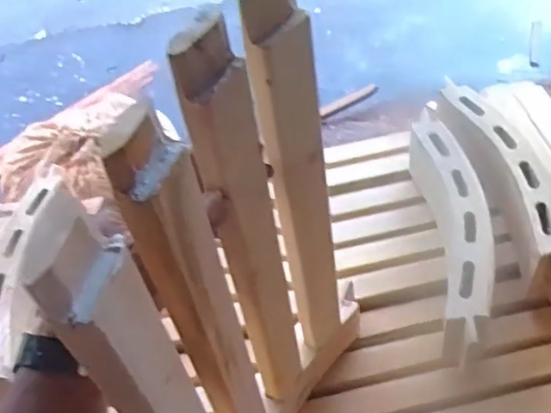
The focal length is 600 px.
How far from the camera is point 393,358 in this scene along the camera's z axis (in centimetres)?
67.6

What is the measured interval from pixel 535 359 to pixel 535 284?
3.25 inches

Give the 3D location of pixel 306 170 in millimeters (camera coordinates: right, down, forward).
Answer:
(24, -26, 447)

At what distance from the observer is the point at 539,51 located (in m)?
2.502

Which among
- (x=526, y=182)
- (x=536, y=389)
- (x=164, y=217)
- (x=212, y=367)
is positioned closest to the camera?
(x=164, y=217)

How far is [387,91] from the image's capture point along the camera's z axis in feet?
8.232

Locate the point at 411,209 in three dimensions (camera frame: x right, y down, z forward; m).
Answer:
(0.181, 0.004, 0.791)

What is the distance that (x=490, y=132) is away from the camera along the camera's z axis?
29.26 inches

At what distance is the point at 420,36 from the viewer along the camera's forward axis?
2766 millimetres

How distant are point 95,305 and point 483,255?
1.583 feet

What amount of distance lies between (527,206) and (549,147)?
0.435 feet

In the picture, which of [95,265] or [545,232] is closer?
[95,265]

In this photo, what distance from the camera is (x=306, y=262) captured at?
1.694 feet

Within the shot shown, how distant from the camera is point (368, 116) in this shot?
2.417 meters

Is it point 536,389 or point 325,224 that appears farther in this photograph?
point 536,389

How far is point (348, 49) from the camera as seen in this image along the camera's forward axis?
268.3 cm

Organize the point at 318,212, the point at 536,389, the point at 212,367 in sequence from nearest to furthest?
the point at 212,367
the point at 318,212
the point at 536,389

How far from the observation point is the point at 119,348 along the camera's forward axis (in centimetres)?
26.4

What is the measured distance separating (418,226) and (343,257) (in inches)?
4.47

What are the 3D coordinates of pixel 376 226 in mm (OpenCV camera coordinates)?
(132, 26, 776)

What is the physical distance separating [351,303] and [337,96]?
192.5 cm

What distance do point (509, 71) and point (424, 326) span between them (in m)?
2.022

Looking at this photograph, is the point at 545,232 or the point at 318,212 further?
the point at 545,232
